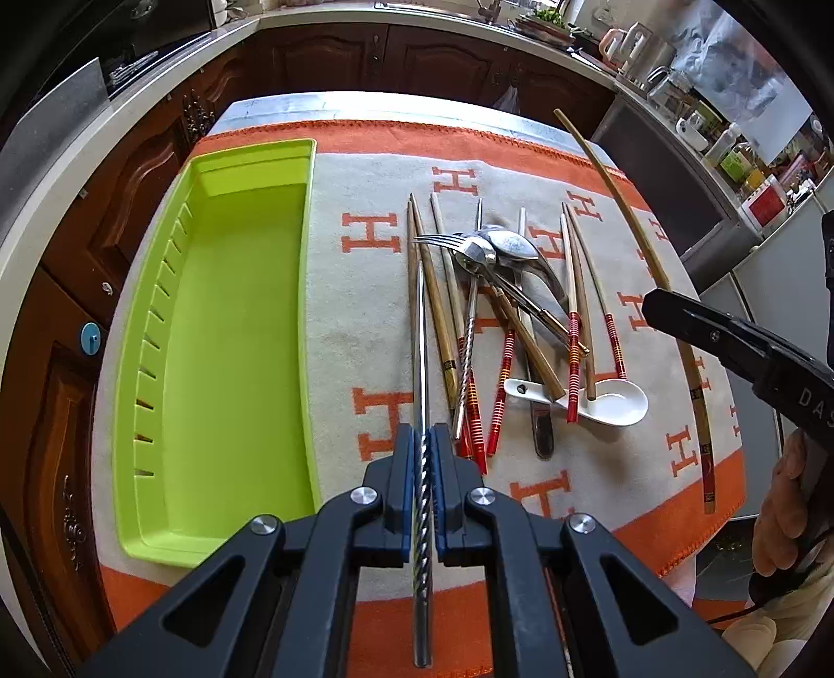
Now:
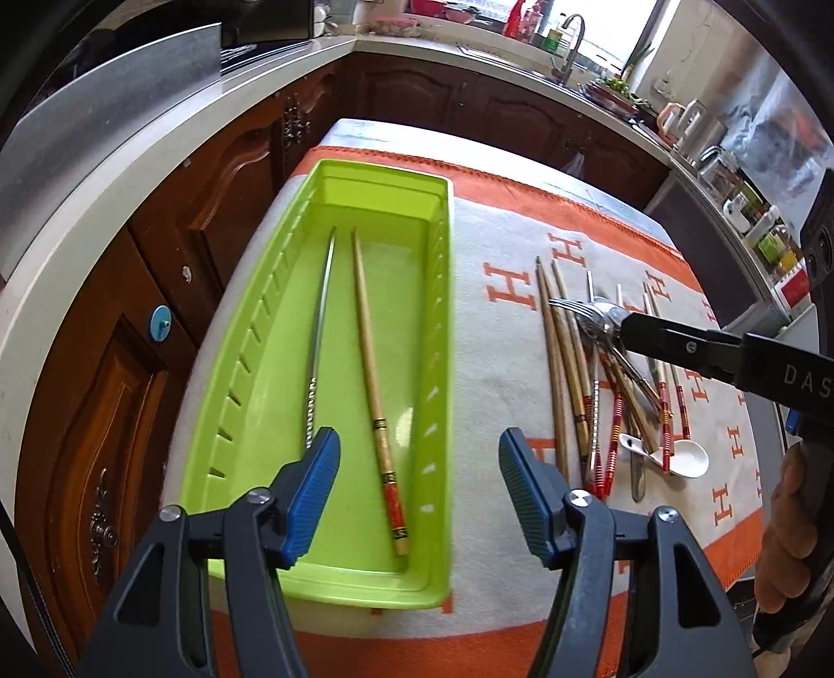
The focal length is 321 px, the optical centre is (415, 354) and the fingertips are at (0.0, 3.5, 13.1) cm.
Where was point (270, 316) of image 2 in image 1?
[165, 321]
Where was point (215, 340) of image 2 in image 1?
[113, 358]
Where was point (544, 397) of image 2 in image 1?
[401, 346]
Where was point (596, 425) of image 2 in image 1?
[466, 371]
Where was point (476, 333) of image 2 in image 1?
[322, 289]
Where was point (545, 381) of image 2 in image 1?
[404, 327]
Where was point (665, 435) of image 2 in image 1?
[572, 375]
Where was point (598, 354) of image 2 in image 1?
[478, 289]
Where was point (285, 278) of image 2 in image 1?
[175, 281]
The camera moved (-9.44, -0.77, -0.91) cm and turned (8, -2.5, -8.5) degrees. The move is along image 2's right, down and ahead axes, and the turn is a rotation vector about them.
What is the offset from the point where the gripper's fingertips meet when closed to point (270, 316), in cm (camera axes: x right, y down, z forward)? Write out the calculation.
In image 1: (165, 321)
Lens distortion: too large to triangulate
Depth ≈ 18.9 cm
Right of the camera ≈ -9.2 cm
Down from the camera ≈ -2.4 cm
From the fingertips = (right, down, depth) - fingertips = (-9.2, -2.4, 18.9) - (0.0, 3.5, 13.1) = (-9.2, -5.9, 5.8) cm
Between the fingers? no
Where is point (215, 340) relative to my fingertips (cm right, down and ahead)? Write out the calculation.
In image 1: (113, 358)
Lens distortion: too large to triangulate
Depth ≈ 18.4 cm
Right of the camera ≈ -13.3 cm
Down from the camera ≈ -0.9 cm
From the fingertips = (right, down, depth) - fingertips = (-13.3, -0.9, 18.4) - (0.0, 3.5, 13.1) = (-13.3, -4.4, 5.3) cm
Between the fingers? no
